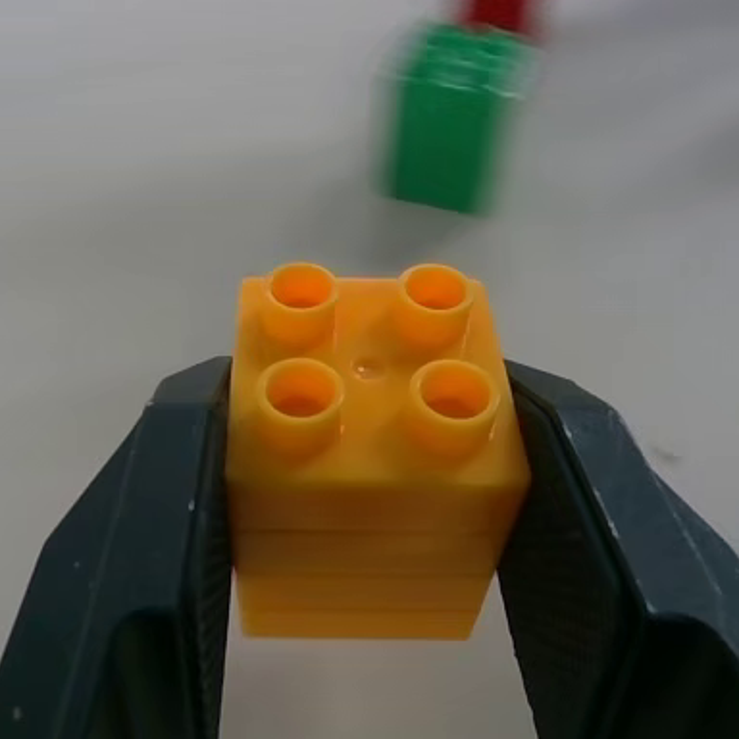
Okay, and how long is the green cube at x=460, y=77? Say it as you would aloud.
Two inches
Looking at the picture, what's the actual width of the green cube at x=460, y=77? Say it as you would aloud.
One inch
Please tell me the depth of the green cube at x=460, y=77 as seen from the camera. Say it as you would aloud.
Eight inches
